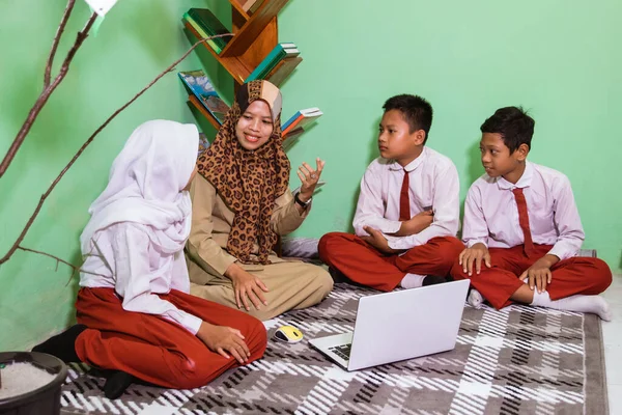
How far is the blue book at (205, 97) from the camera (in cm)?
282.6
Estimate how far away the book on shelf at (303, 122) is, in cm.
283.0
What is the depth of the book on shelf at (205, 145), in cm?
282.0
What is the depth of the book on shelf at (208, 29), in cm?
277.7
